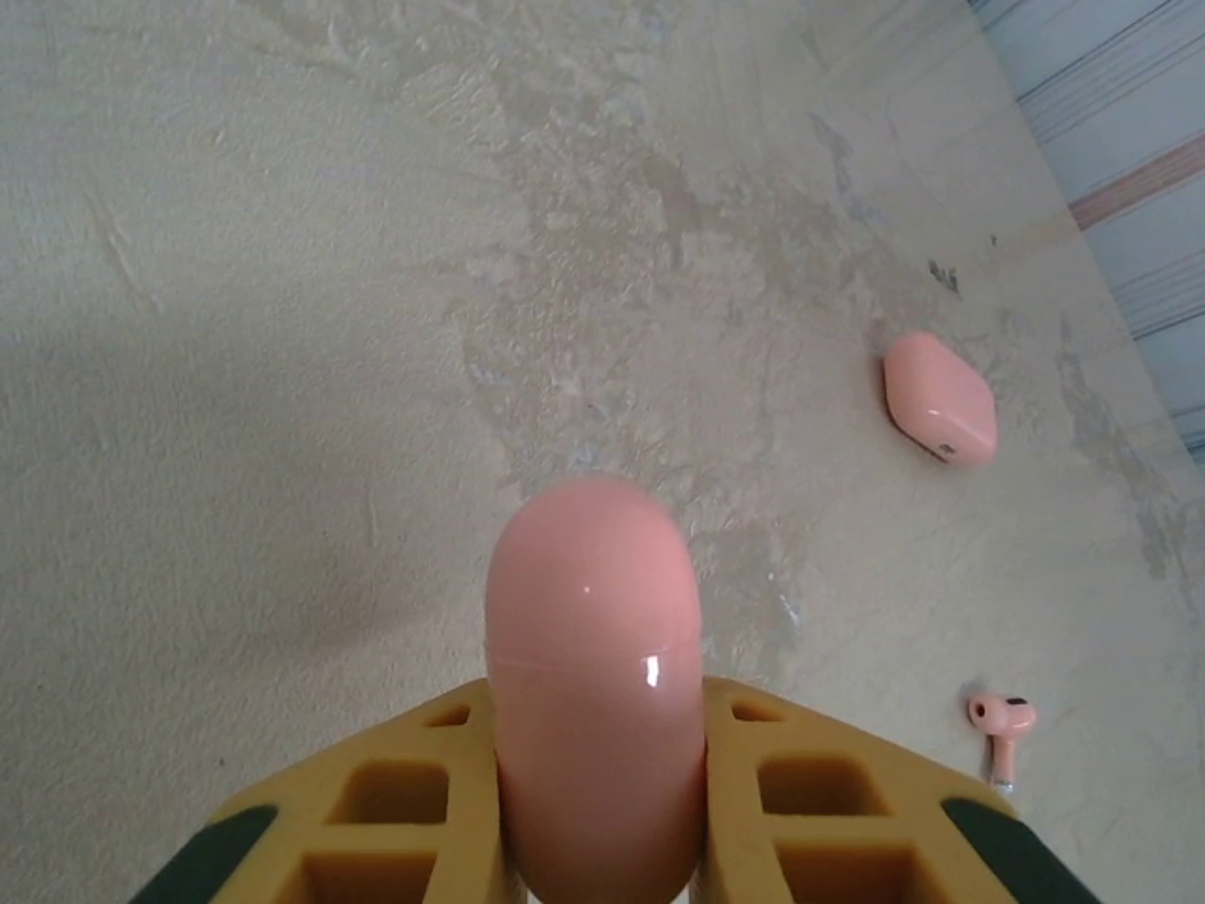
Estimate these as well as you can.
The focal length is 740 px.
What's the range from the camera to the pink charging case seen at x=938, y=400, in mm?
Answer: About 277 millimeters
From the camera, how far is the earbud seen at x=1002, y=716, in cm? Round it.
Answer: About 25 centimeters
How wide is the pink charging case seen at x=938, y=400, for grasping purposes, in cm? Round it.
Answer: About 6 centimeters
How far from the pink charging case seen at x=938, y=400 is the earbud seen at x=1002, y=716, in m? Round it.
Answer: About 0.11 meters
